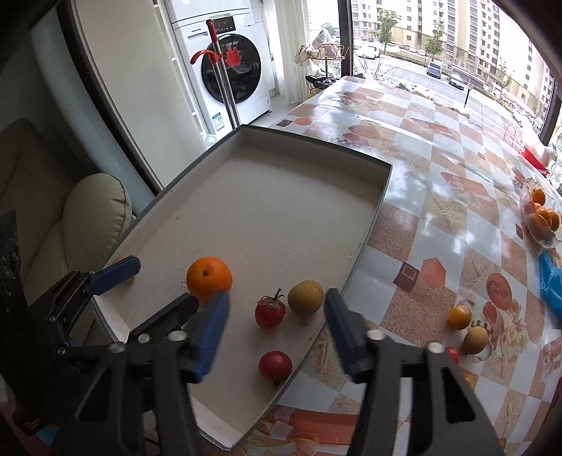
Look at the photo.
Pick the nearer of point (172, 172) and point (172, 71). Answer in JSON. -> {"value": "point (172, 71)"}
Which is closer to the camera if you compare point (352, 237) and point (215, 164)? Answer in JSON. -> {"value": "point (352, 237)"}
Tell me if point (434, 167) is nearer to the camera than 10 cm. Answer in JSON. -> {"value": false}
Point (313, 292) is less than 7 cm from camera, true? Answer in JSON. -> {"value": false}
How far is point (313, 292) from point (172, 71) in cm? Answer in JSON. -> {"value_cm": 81.5}
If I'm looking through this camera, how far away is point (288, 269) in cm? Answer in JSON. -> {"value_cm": 18.4}
